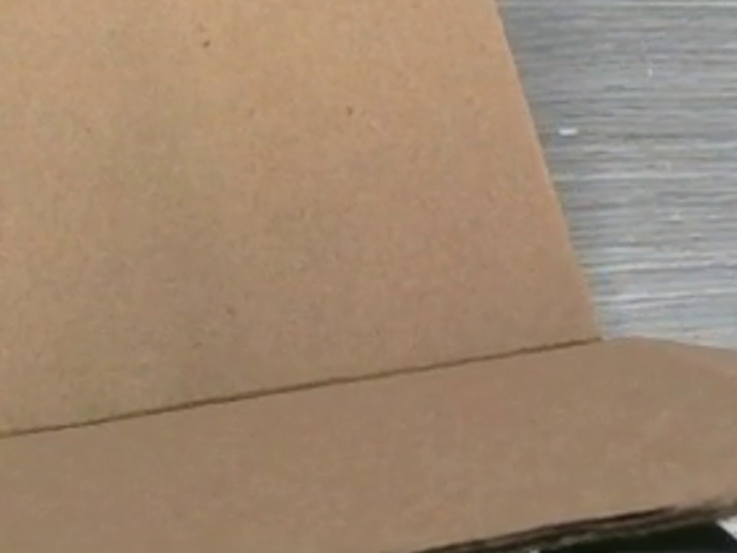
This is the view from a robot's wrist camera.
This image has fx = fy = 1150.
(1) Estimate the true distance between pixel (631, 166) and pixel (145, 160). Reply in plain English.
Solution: The 3D distance between pixel (631, 166) and pixel (145, 160) comes to 4.8 in.
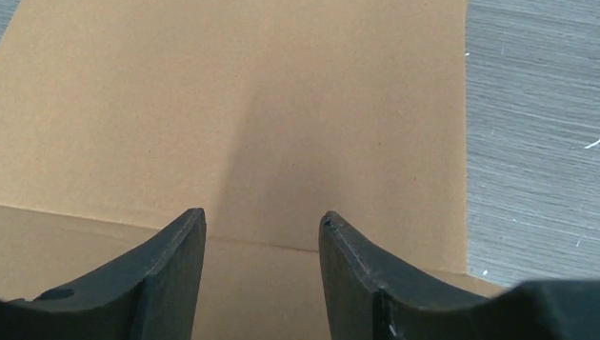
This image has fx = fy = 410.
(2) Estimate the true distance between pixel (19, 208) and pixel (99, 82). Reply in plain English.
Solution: The 3D distance between pixel (19, 208) and pixel (99, 82) comes to 2.9 in.
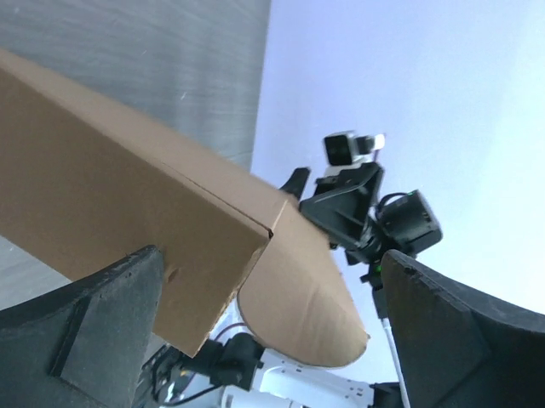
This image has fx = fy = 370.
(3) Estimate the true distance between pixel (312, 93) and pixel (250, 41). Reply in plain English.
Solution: The 3D distance between pixel (312, 93) and pixel (250, 41) comes to 7.1 in.
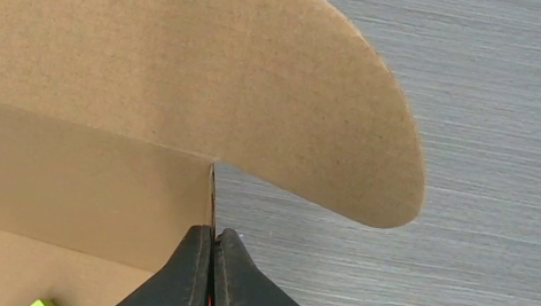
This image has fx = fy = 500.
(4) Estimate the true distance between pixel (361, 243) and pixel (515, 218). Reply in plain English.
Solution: The 3D distance between pixel (361, 243) and pixel (515, 218) comes to 5.0 in.
